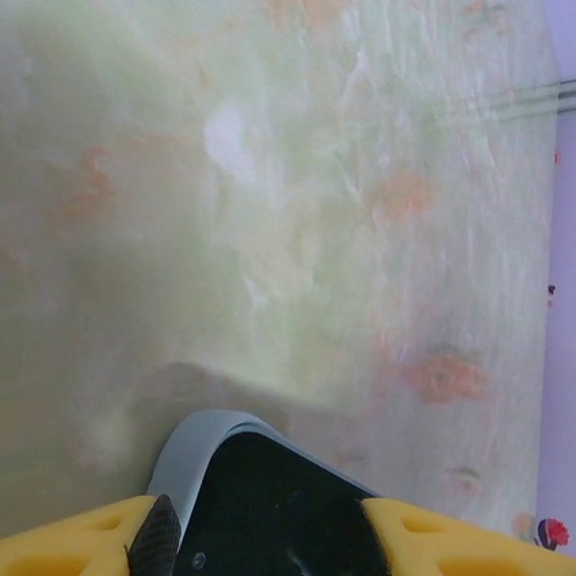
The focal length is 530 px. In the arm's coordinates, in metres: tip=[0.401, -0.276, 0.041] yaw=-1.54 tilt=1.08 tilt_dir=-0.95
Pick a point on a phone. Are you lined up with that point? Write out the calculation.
Phone: at (270, 544)
Spot straight below the gripper: (201, 478)
Gap right in the picture ~ 0.015 m
Gap up in the picture ~ -0.016 m
Picture right, in the arm's axes = (cos(yaw), sin(yaw)) = (cos(-1.54), sin(-1.54)) = (0.031, -1.000)
Picture up, in the arm's axes = (-sin(yaw), cos(yaw)) = (1.000, 0.031)
Move = gap right * picture right + gap up * picture up = 0.015 * (0.031, -1.000) + (-0.016) * (1.000, 0.031) = (-0.016, -0.015) m
Goal = tip + move = (0.401, -0.276) + (-0.016, -0.015) = (0.385, -0.291) m
Length of the move = sqrt((-0.016)**2 + (-0.015)**2) = 0.022 m
Lined up (within 0.02 m)? 0.022 >= 0.02, so no
